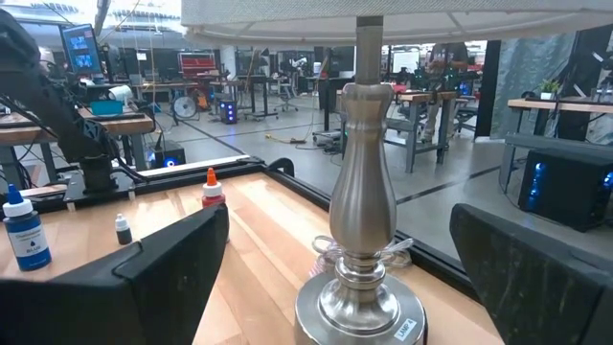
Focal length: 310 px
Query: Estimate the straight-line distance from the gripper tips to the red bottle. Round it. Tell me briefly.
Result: The straight-line distance between the gripper tips and the red bottle is 39 centimetres.
